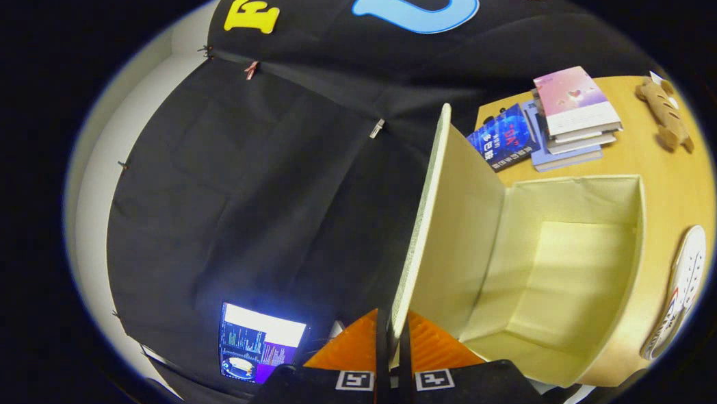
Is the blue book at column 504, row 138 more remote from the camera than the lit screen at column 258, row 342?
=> No
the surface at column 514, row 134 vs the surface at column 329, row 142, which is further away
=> The surface at column 329, row 142
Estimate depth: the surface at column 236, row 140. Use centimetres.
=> 79.6 cm
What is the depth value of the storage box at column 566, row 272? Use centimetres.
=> 23.4 cm
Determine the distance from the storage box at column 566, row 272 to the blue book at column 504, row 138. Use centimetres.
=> 39.2 cm
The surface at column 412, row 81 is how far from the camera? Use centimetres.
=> 75.7 cm
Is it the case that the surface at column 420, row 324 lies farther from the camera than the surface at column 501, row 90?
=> No
